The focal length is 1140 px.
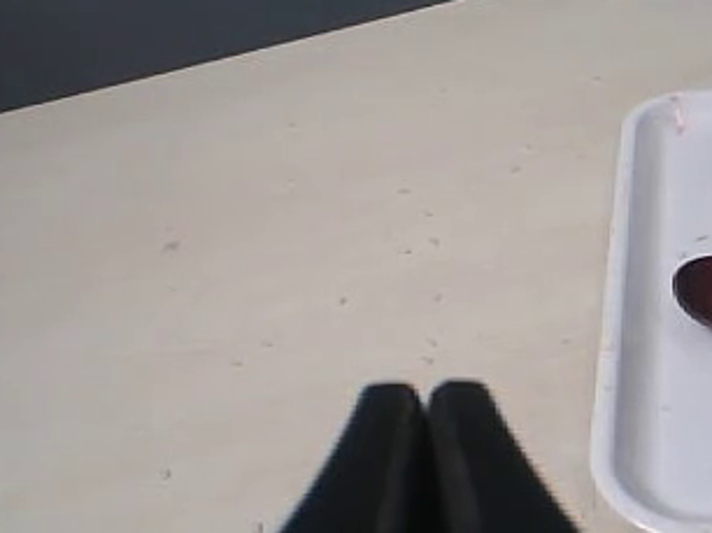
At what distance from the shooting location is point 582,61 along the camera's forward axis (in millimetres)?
600

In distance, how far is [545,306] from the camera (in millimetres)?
440

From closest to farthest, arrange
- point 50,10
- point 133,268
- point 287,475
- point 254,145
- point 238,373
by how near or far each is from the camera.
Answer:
point 287,475 → point 238,373 → point 133,268 → point 254,145 → point 50,10

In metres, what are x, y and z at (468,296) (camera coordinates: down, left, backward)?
(0.012, -0.045, -0.453)

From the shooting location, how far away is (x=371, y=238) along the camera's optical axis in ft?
1.647

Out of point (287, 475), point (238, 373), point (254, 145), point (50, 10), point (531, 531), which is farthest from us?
point (50, 10)

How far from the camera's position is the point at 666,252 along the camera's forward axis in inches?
17.61

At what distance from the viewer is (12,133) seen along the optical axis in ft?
2.178

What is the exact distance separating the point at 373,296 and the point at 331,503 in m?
0.375

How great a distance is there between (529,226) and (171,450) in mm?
174

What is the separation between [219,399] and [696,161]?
231 mm

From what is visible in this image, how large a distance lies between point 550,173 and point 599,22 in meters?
0.161

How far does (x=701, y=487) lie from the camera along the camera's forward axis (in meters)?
0.351

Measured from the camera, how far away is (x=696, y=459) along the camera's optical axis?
360mm

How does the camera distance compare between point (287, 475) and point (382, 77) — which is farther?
point (382, 77)

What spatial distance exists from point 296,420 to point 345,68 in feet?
0.929

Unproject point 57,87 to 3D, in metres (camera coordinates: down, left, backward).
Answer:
(-0.147, 0.245, -0.943)

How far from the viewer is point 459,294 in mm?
456

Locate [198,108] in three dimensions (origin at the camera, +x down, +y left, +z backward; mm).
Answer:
(-89, 88, -641)

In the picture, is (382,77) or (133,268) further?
(382,77)

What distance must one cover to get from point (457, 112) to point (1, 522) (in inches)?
11.51

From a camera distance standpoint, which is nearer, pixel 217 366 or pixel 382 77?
pixel 217 366

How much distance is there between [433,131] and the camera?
567 mm
